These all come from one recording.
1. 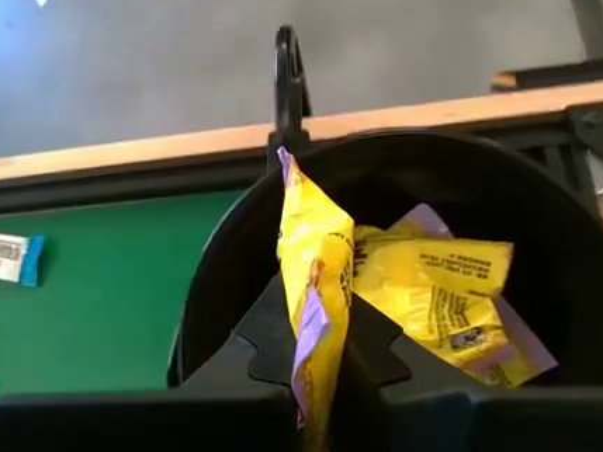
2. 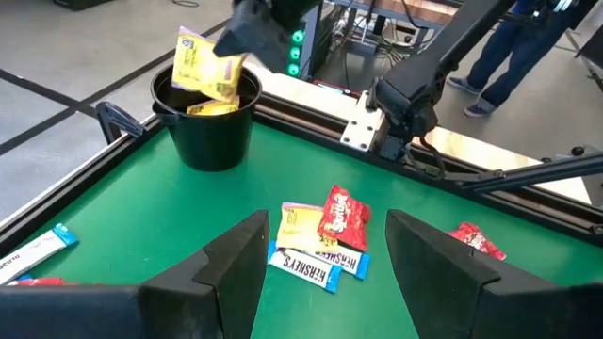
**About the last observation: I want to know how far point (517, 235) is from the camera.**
Roughly 45.1 cm from the viewpoint.

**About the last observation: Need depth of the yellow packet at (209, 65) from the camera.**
Looks like 36.1 cm.

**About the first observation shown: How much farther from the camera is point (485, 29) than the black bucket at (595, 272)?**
Depth difference is 107.7 cm.

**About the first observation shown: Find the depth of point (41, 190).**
About 29.2 cm.

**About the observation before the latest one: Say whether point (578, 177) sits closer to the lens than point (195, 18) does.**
Yep.

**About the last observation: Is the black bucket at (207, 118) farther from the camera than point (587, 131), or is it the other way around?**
It's point (587, 131).

